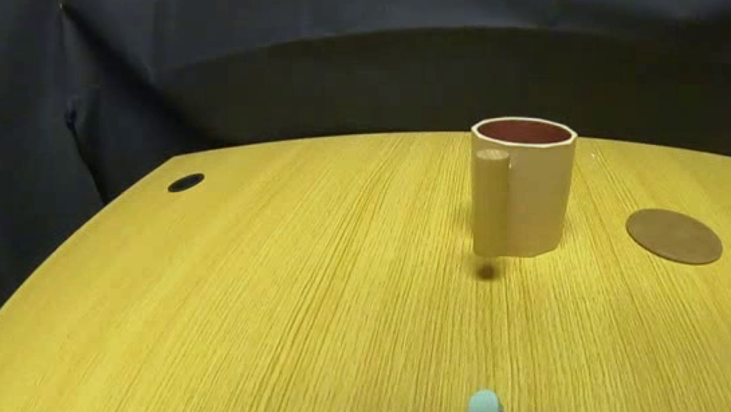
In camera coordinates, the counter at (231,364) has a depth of 0.244 metres.
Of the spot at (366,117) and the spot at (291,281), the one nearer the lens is the spot at (291,281).
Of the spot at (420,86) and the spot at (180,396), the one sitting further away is the spot at (420,86).
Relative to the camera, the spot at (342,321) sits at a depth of 0.265 metres.
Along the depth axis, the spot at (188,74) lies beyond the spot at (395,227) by 0.245 metres.
